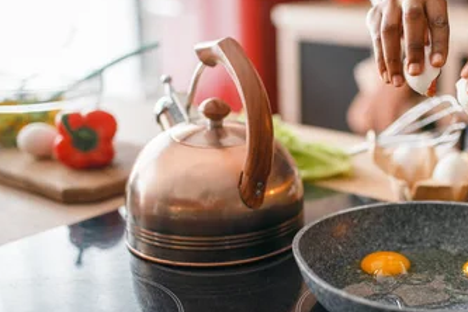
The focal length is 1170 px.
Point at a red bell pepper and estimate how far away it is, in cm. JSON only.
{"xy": [85, 139], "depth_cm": 140.1}
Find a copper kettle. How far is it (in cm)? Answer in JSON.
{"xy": [214, 176], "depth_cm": 114.4}
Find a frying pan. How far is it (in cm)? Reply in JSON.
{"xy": [457, 246], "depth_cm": 116.3}
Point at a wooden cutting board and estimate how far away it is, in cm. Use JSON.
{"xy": [58, 174], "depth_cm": 137.9}
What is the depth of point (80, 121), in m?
1.406
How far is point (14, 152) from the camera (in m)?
1.463
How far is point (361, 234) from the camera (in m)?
1.152
